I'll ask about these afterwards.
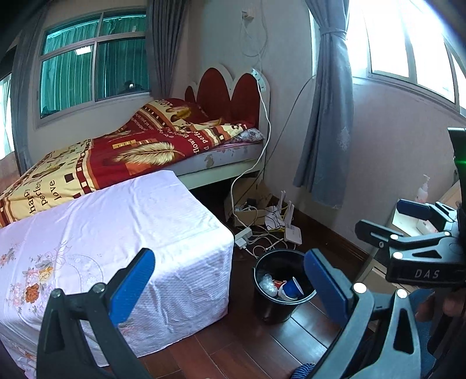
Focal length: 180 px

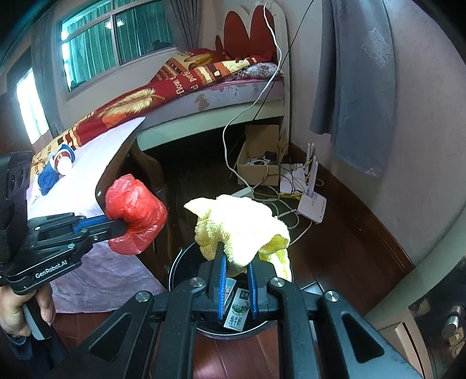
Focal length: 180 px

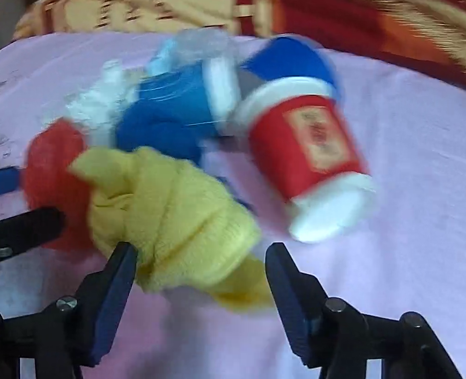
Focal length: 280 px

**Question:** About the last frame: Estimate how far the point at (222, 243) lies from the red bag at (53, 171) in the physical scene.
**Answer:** approximately 8.3 cm

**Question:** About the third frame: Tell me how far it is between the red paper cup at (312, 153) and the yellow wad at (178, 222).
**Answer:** approximately 7.4 cm

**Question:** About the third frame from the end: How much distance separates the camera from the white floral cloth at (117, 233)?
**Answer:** approximately 40.8 cm

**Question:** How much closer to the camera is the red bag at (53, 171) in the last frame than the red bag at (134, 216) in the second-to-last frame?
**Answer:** 3.5 cm

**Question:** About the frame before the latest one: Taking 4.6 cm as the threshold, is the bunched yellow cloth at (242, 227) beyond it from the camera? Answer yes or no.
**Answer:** yes

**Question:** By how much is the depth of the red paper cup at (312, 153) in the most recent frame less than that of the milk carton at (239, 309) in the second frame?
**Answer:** 29.2 cm

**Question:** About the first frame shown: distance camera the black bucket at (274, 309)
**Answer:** approximately 50.6 cm

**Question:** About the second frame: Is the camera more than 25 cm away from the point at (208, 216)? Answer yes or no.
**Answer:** no

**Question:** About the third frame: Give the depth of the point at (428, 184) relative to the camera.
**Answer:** approximately 18.7 cm

